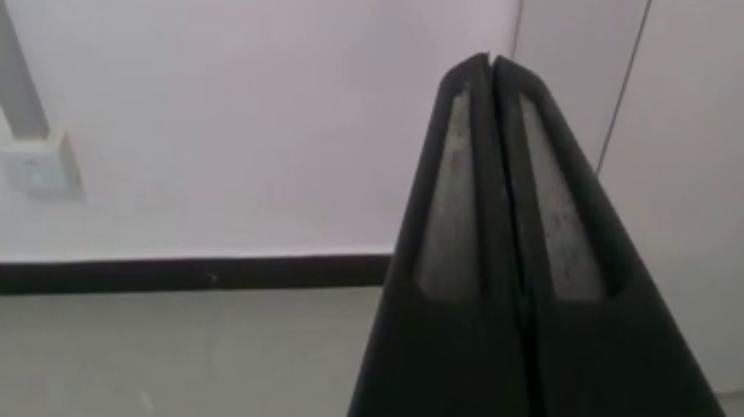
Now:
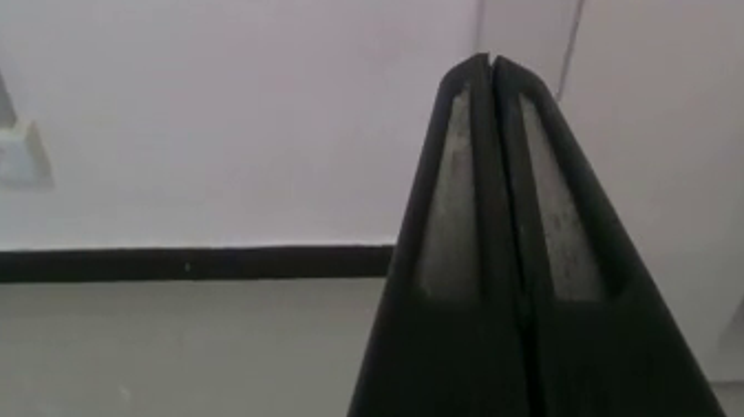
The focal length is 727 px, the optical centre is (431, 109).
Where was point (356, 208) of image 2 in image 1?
[379, 217]
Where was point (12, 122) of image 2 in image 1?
[44, 133]
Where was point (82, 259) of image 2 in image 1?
[111, 269]
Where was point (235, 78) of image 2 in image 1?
[269, 87]
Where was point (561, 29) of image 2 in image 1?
[622, 42]
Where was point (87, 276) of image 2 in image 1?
[115, 287]
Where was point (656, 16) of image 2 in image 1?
[720, 28]
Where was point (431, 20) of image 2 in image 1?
[468, 29]
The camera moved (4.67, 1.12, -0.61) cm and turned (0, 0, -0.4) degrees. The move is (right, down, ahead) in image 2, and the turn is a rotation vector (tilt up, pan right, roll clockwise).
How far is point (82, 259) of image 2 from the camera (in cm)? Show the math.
Match in image 1: (111, 269)
Lens distortion: small
With the camera's turn undone = (111, 269) rotated by (0, 0, 0.4) degrees = (110, 267)
Parallax in x = 110 - 82 = 28 px
Pixels from centre = 110 - 431 = -321 px
Depth = (focal length * move right - pixels from centre * move ahead) / parallax = (727 * 4.67 - (-321) * (-0.61)) / 28 = (3395.09 - 195.81) / 28 = 3199.28 / 28 = 114.3 cm
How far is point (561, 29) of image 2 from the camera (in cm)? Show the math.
Match in image 1: (622, 42)
Lens distortion: small
With the camera's turn undone = (622, 42) rotated by (0, 0, 0.4) degrees = (622, 43)
Parallax in x = 622 - 561 = 61 px
Pixels from centre = 622 - 431 = 191 px
Depth = (focal length * move right - pixels from centre * move ahead) / parallax = (727 * 4.67 - 191 * (-0.61)) / 61 = (3395.09 - (-116.51)) / 61 = 3511.6 / 61 = 57.6 cm
